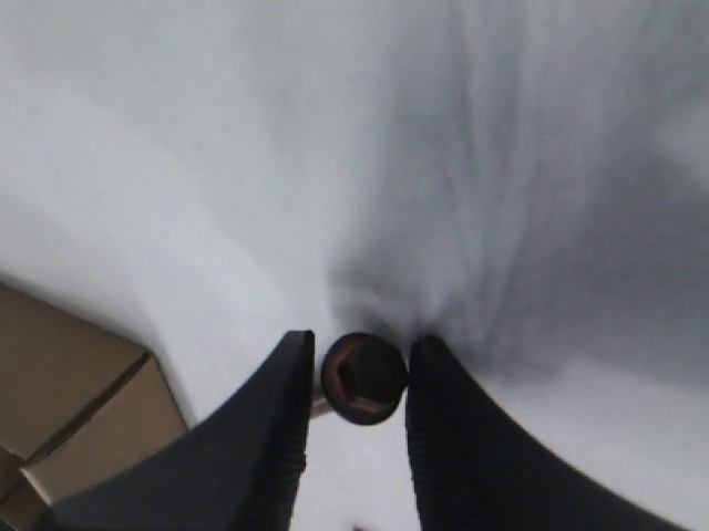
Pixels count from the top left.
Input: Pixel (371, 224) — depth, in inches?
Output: around 4.5 in
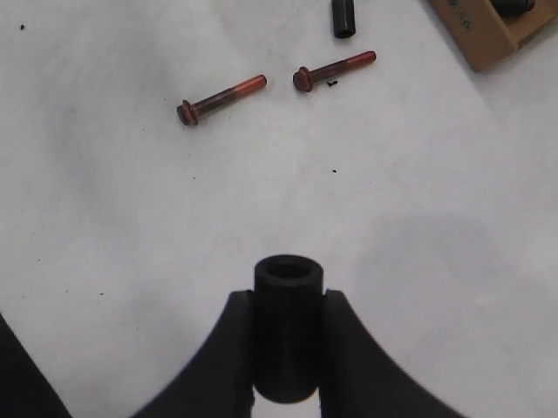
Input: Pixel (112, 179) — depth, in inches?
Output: around 12.9 in
